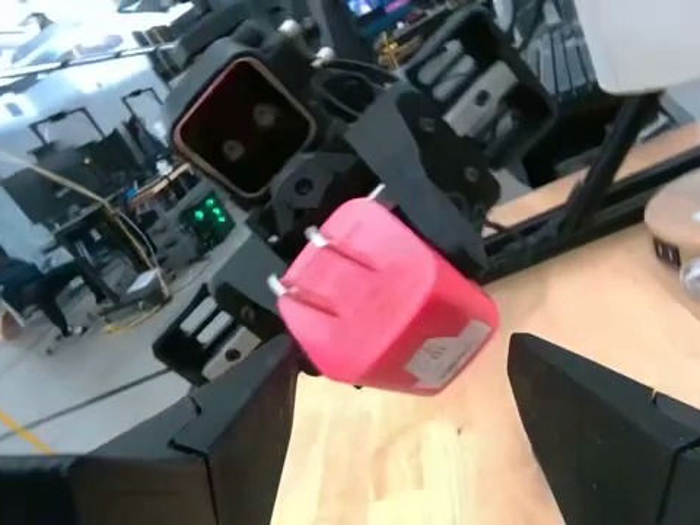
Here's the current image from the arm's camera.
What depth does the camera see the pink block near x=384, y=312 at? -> About 9.5 centimeters
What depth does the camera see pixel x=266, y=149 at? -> About 19.3 centimeters
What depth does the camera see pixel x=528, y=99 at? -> About 18.4 centimeters
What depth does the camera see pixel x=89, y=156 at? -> About 433.1 centimeters
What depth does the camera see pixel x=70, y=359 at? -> About 399.9 centimeters
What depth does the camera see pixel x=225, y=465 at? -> About 6.5 centimeters
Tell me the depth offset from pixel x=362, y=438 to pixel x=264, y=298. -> About -25.9 centimeters
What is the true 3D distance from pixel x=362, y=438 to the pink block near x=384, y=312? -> About 36.3 centimeters
